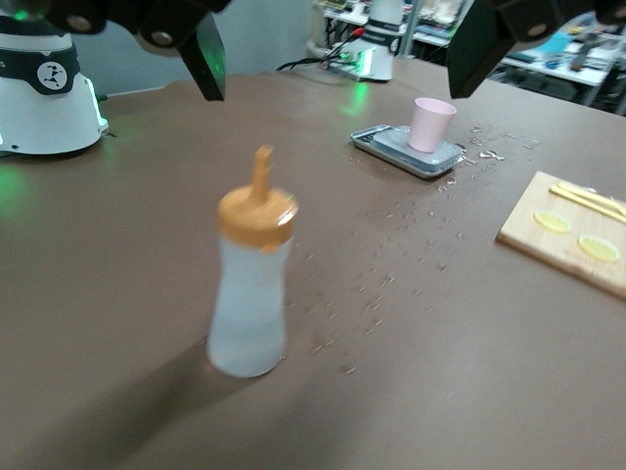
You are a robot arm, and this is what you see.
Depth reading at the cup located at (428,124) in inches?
27.1
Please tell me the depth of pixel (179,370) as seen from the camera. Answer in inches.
12.9
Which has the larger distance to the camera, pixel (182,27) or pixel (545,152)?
pixel (545,152)
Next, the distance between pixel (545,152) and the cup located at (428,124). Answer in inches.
19.5
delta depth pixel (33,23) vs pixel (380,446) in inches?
7.2
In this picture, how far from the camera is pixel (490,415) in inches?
13.3
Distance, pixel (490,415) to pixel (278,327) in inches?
8.2
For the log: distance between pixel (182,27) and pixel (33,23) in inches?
21.4
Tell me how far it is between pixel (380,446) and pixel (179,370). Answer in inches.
7.0
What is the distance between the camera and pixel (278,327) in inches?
12.9
